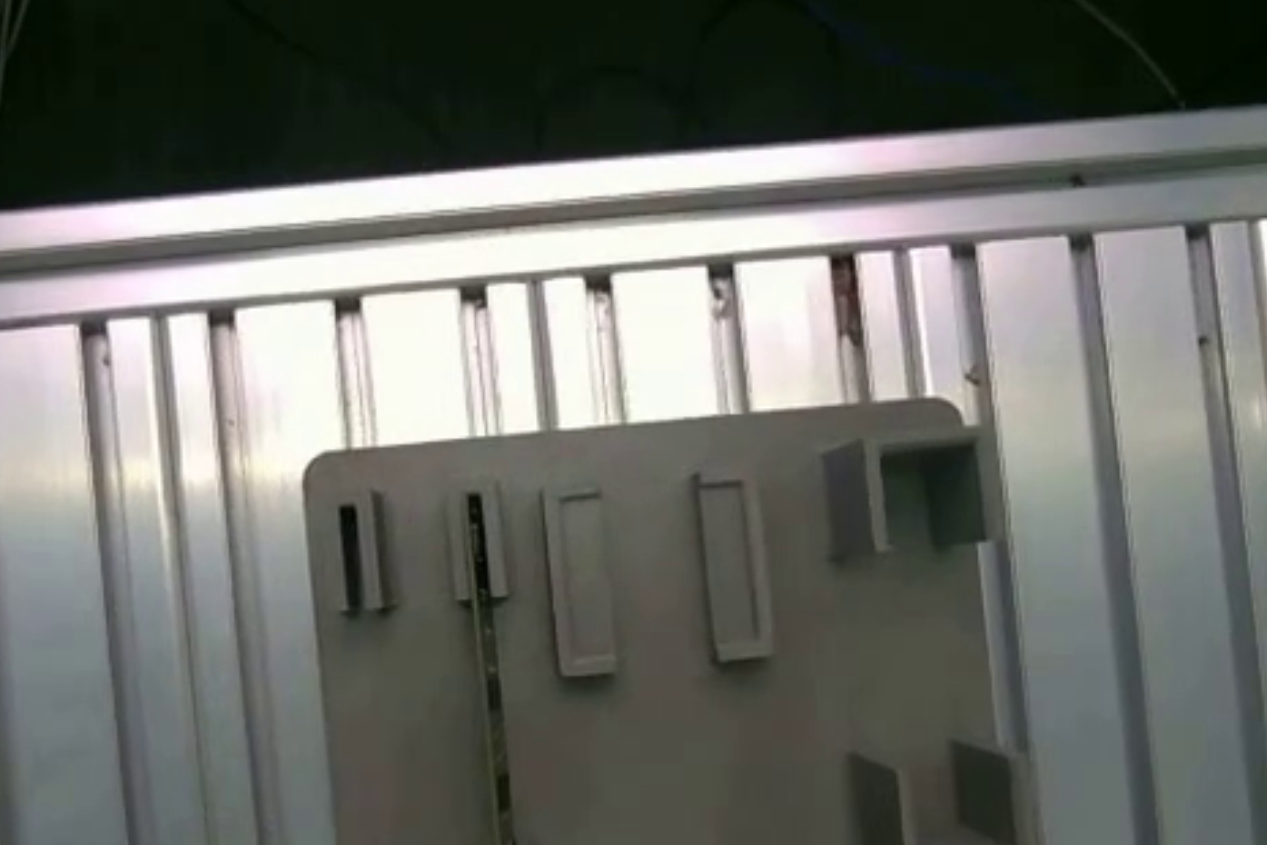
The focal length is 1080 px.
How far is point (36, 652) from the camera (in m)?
0.334
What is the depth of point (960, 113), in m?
1.187
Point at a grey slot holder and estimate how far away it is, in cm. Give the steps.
Location: (949, 824)
Edge pixels: (860, 823), (1028, 804)
Apparent span = sqrt((1028 - 860)^2 + (823 - 804)^2) = 169 px
Physical span: about 4.8 cm
Distance from the camera = focal length * physical span / apparent span = 1080 * 4.8 / 169 = 30.7 cm
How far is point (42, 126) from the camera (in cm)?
116.1
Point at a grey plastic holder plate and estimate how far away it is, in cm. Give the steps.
Location: (701, 666)
Edge pixels: (335, 805), (991, 736)
Apparent span = sqrt((991 - 335)^2 + (805 - 736)^2) = 660 px
Physical span: about 20.5 cm
Distance from the camera = focal length * physical span / apparent span = 1080 * 20.5 / 660 = 33.5 cm
